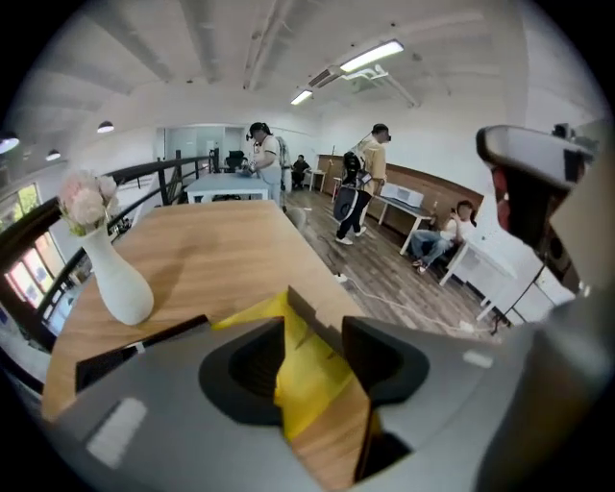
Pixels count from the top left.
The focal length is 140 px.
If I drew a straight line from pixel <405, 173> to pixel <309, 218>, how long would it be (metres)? 2.333 m
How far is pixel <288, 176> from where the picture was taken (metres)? 2.056 m
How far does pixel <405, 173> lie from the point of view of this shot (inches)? 104.9 in
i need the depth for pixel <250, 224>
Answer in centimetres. 61.2 cm
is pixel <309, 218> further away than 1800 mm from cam Yes
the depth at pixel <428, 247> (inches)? 79.3 in
